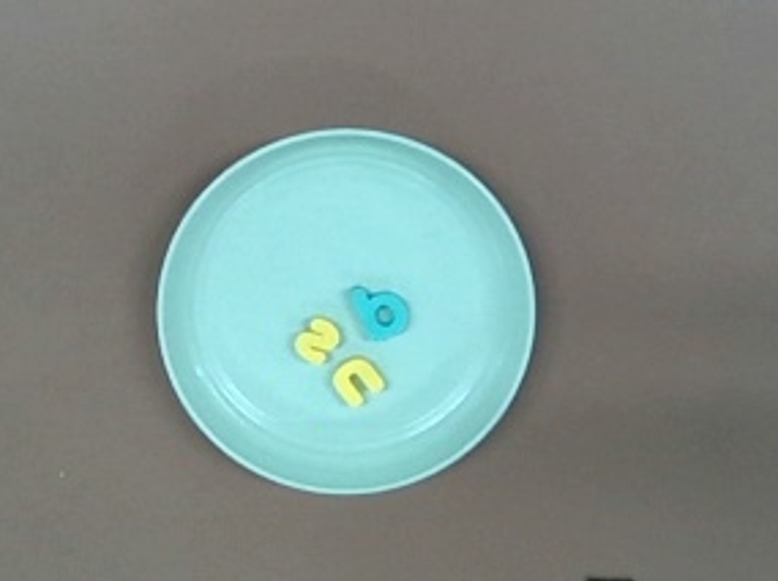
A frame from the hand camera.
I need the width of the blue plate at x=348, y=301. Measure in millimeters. 198 mm.
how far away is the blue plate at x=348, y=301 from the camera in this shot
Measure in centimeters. 57.4 cm.
